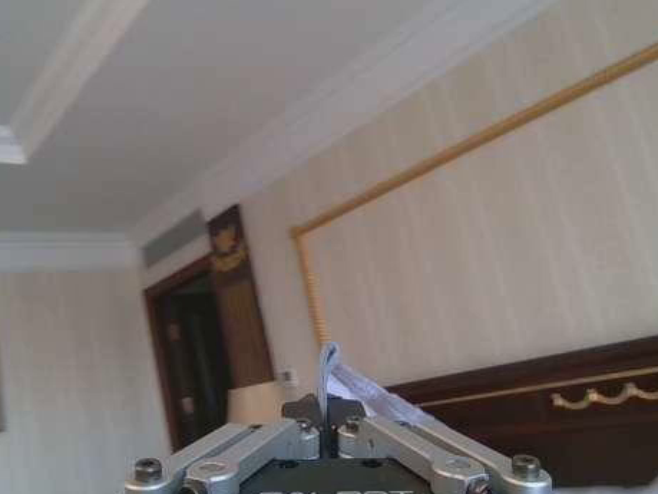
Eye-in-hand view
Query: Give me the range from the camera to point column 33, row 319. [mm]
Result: Around 3199 millimetres.
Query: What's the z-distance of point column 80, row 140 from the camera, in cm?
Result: Its depth is about 244.6 centimetres.
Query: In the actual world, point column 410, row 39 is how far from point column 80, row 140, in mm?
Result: Approximately 1457 millimetres.
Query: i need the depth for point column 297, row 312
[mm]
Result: Depth: 2701 millimetres.
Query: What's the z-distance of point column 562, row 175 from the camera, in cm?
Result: Somewhere near 186.8 centimetres.
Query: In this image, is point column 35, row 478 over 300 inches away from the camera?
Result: No.
